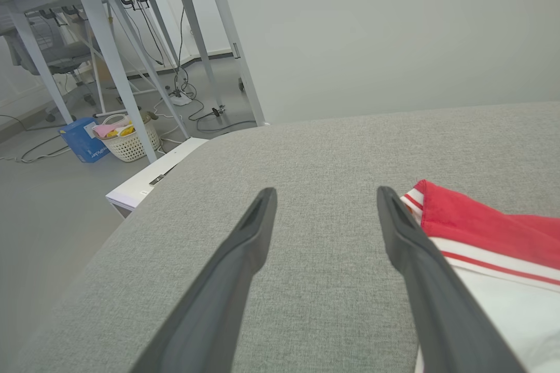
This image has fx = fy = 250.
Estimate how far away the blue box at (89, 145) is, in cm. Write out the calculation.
Physical size ≈ 22.1 cm
Endpoints: (74, 121), (98, 159)
Apparent size = √((98 − 74)² + (159 − 121)²) = 45 px
Depth = focal length × physical size ÷ apparent size = 250 × 22.1 ÷ 45 = 122.8 cm
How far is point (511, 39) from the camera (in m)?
0.49
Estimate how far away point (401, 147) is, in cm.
30.6
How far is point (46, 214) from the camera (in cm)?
110.7
